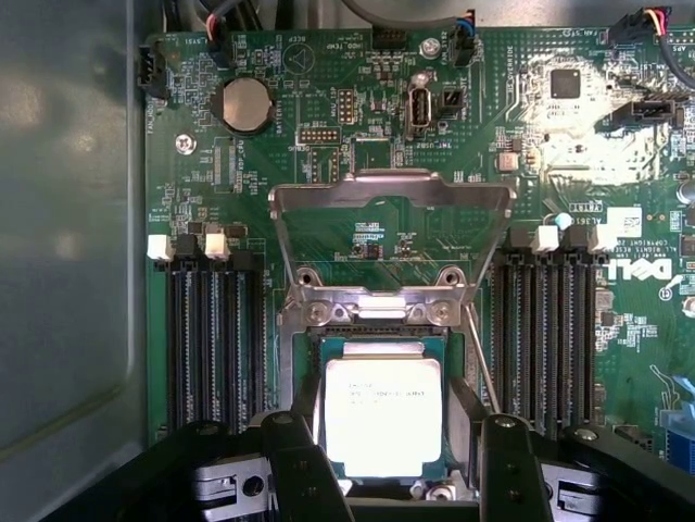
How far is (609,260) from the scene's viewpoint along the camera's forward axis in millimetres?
148

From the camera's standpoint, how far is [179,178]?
0.540ft

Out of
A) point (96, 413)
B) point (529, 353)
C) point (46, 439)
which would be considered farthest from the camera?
point (529, 353)

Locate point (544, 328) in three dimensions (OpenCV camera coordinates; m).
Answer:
(0.074, 0.024, 0.159)

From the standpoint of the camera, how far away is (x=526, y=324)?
0.523 feet

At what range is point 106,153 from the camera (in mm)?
146

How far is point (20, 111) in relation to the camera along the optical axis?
108 mm

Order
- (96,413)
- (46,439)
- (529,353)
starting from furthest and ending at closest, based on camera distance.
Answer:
1. (529,353)
2. (96,413)
3. (46,439)

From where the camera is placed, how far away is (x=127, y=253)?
15.8 centimetres

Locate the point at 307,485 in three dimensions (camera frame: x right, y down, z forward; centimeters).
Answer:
(-0.7, 3.9, 7.6)

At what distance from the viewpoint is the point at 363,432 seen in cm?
14.9

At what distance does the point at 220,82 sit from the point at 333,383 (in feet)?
0.396

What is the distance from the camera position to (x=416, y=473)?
0.490 ft

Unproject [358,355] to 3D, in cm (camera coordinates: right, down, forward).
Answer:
(0.4, 3.2, 15.2)

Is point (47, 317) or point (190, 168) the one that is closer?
point (47, 317)

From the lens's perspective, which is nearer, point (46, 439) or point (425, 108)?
point (46, 439)

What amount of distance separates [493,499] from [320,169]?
0.124m

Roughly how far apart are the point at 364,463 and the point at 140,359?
0.303 feet

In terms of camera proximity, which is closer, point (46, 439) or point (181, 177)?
point (46, 439)

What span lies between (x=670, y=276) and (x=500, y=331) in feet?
0.226

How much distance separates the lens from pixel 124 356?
155 millimetres

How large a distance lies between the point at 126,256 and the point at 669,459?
0.721ft

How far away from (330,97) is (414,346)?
9.9cm
